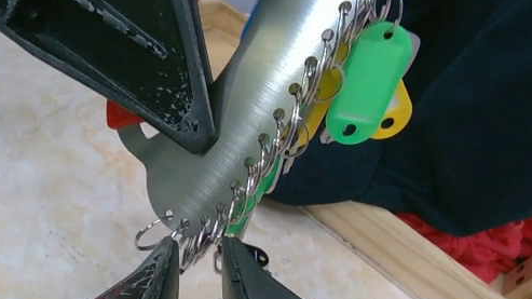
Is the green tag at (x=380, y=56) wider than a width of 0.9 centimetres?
yes

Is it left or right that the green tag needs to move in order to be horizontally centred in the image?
left

